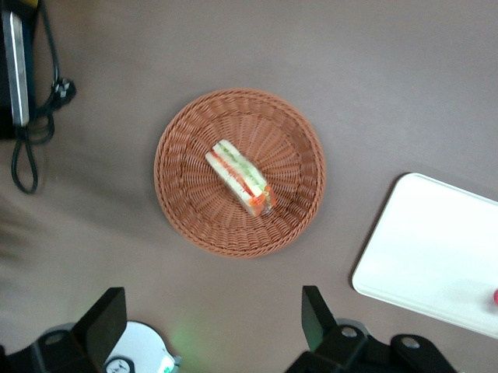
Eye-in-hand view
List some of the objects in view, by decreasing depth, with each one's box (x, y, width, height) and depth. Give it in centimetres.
1. white tray: [352, 173, 146, 165], 59.8 cm
2. black power cord: [11, 0, 65, 194], 54.7 cm
3. brown wicker basket: [154, 89, 171, 169], 53.9 cm
4. sandwich: [205, 140, 71, 76], 47.1 cm

